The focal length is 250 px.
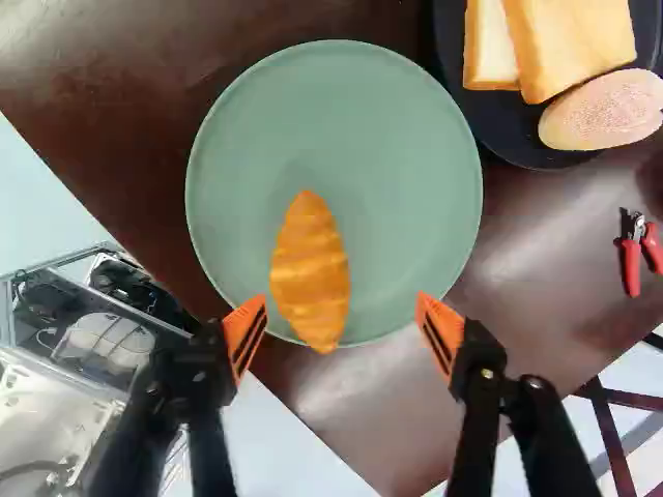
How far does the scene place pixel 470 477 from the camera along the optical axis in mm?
79

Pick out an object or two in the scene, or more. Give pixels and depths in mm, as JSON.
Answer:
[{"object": "plate", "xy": [395, 156], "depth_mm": 224}, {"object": "croissant", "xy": [311, 272], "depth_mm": 194}]

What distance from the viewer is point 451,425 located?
0.33m

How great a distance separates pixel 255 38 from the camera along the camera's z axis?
189 mm

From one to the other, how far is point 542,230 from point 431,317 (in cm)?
21.7

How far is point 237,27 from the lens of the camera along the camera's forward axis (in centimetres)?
18.6

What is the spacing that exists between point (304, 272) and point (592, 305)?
385 millimetres

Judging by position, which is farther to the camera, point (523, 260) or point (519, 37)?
point (523, 260)

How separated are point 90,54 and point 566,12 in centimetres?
36.2

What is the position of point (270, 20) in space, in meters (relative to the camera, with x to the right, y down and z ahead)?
(-0.054, -0.182, 0.188)

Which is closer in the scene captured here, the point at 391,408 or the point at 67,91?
the point at 67,91

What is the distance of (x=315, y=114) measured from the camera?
0.665 ft

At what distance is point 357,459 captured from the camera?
32.0 centimetres

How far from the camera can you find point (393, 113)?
0.21 meters

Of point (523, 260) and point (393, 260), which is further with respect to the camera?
point (523, 260)

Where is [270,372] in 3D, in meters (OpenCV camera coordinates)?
(-0.075, 0.122, 0.265)

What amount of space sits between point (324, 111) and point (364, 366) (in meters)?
0.26

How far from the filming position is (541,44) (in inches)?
7.40
